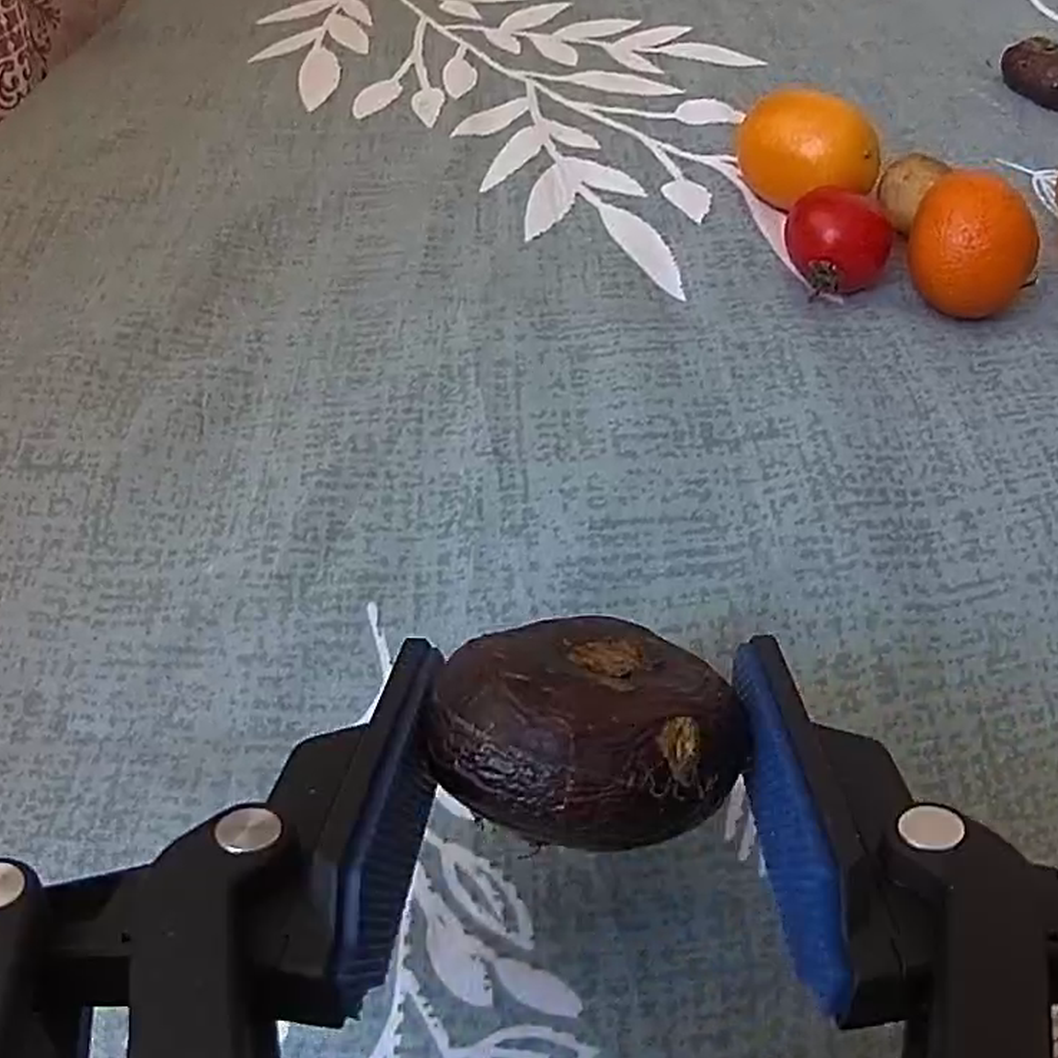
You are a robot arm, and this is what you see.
### Scanning upward from the bottom edge of the image, which of the dark brown wrinkled fruit at (578, 728) or the brown round fruit at (903, 185) do you hit first?
a) the dark brown wrinkled fruit
b) the brown round fruit
a) the dark brown wrinkled fruit

### An arrow drawn on the photo from the dark brown wrinkled fruit at (578, 728) to the brown round fruit at (903, 185) points which way horizontally, right or left?
a) right
b) left
a) right

### If a grayscale depth render shows close things white and distant things black, which would be blacker, the dark brown wrinkled fruit at (578, 728) or the red tomato at (840, 237)?
a) the red tomato
b) the dark brown wrinkled fruit
a) the red tomato

### Would moving the red tomato at (840, 237) a bit to the left, as the camera sees it, bring it sideways closer to the dark brown wrinkled fruit at (578, 728)?
a) no
b) yes
b) yes

### Suppose a sound pulse were emitted from the camera. Which would it hit sooner, the dark brown wrinkled fruit at (578, 728) or the brown round fruit at (903, 185)?
a) the brown round fruit
b) the dark brown wrinkled fruit
b) the dark brown wrinkled fruit

